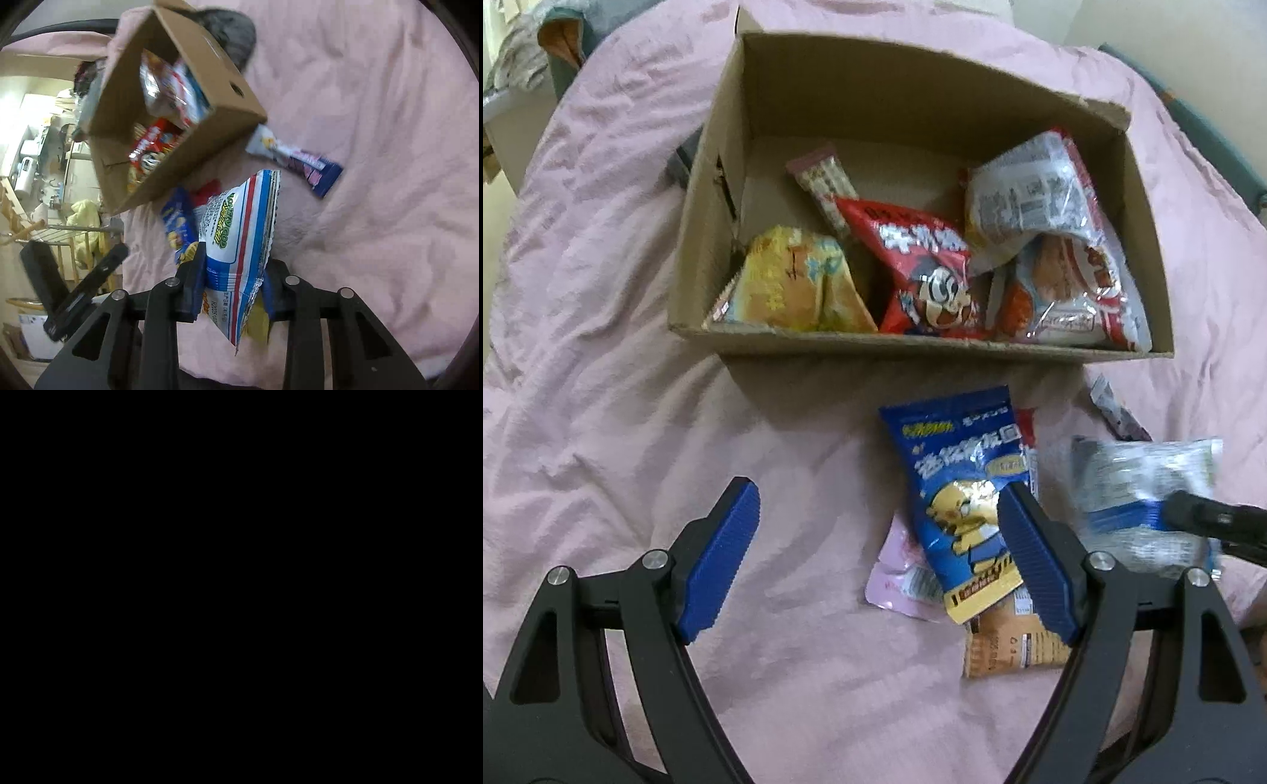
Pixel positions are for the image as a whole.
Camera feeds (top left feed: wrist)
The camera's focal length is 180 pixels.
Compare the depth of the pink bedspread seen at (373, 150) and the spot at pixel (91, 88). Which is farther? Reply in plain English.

Between the pink bedspread seen at (373, 150) and the spot at pixel (91, 88), the object deeper in the scene is the spot at pixel (91, 88).

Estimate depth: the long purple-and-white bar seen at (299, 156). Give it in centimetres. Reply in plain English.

Looking through the camera, the long purple-and-white bar seen at (299, 156) is about 14.3 centimetres away.

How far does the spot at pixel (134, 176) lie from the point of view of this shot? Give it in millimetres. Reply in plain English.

From the viewpoint of this photo, the spot at pixel (134, 176) is 273 millimetres away.

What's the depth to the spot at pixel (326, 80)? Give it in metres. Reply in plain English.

Along the camera's viewing axis, the spot at pixel (326, 80) is 0.131 metres out.

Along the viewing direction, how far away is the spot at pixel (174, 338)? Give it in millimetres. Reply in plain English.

The spot at pixel (174, 338) has a depth from the camera of 48 millimetres.

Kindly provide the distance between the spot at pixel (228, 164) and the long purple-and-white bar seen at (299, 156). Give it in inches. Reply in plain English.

The spot at pixel (228, 164) and the long purple-and-white bar seen at (299, 156) are 3.5 inches apart.

